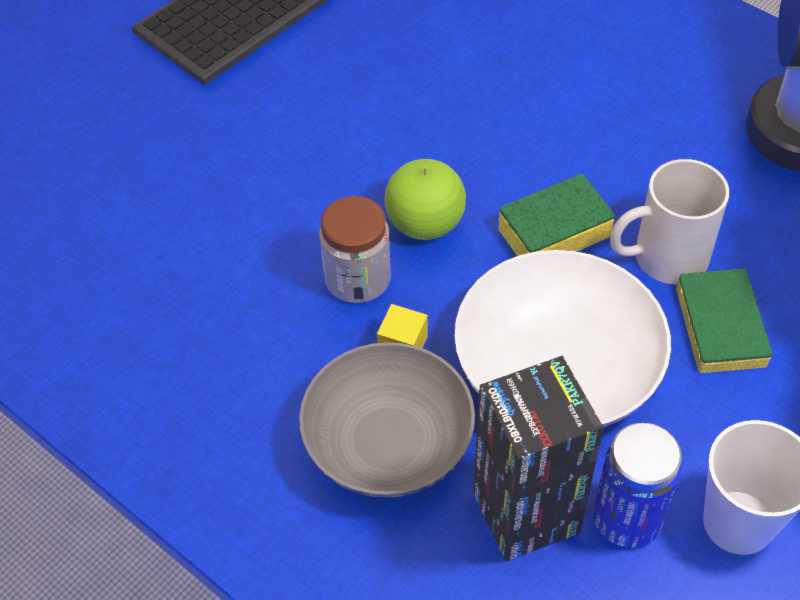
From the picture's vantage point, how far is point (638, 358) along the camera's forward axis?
117.7cm

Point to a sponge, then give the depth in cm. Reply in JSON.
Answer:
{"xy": [723, 321], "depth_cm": 119.1}

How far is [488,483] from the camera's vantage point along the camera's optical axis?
3.429ft

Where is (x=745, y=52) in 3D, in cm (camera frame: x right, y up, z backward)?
(40.0, 28.7, -143.9)

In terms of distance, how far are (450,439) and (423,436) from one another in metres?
0.028

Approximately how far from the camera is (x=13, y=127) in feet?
4.576

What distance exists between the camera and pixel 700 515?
110.0cm

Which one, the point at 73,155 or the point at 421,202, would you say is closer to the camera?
the point at 421,202

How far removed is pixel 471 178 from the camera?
1.336m

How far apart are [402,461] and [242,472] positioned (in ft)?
0.480

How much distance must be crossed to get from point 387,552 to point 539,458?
0.212 metres

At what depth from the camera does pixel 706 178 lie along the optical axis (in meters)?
1.213

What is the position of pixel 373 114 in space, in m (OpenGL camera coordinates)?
(-0.030, 0.208, -1.394)

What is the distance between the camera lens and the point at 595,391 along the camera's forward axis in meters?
1.171

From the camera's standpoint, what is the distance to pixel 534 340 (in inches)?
47.53

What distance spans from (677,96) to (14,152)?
0.742m

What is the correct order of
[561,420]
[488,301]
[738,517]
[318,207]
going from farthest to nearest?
[318,207] → [488,301] → [738,517] → [561,420]

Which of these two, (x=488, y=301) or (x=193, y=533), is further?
(x=488, y=301)
